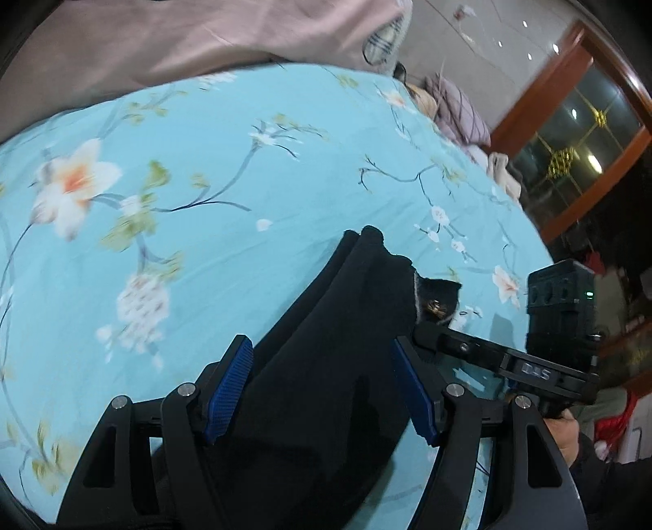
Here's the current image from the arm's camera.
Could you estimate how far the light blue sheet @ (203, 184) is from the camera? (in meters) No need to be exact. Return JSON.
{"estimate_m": 0.20}
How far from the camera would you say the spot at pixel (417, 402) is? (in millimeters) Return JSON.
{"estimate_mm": 75}
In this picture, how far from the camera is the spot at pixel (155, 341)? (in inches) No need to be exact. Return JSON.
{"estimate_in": 6}
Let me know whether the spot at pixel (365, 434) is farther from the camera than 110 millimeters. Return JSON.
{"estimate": true}
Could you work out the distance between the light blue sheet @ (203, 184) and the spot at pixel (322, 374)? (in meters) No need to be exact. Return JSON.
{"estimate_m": 0.19}
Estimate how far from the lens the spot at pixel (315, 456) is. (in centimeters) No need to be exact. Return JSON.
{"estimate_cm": 14}
